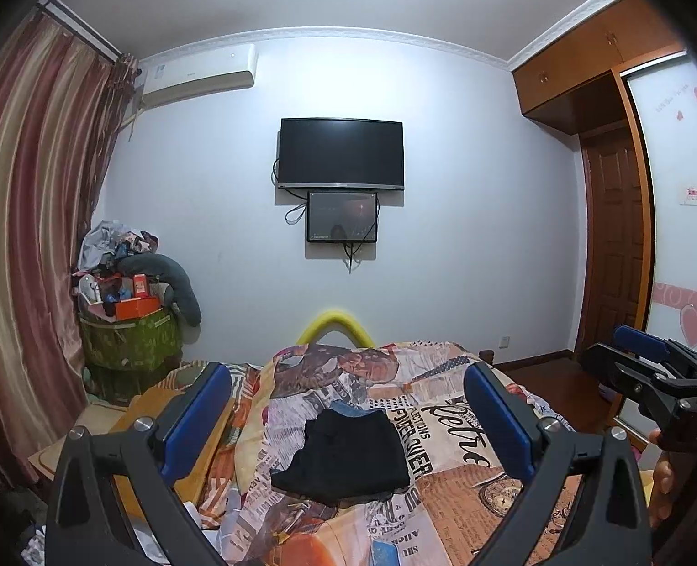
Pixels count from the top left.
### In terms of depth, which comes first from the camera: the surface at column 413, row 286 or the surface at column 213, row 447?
the surface at column 213, row 447

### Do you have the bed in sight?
yes

